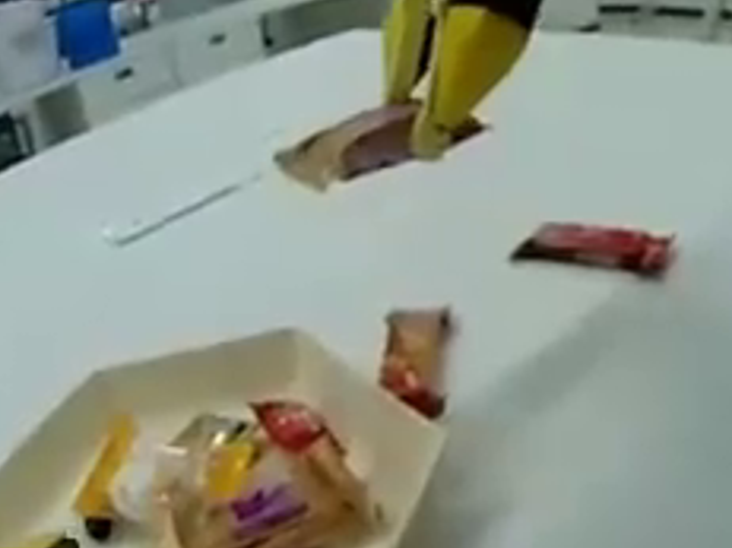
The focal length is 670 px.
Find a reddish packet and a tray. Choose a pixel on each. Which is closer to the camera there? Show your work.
Reddish packet: at (625, 251), depth ≈ 37.9 cm
Tray: at (394, 445), depth ≈ 25.7 cm
Compare the depths: 25.7 < 37.9
Closer: tray
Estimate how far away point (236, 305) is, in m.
0.416
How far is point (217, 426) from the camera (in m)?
0.289
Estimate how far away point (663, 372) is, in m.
0.302
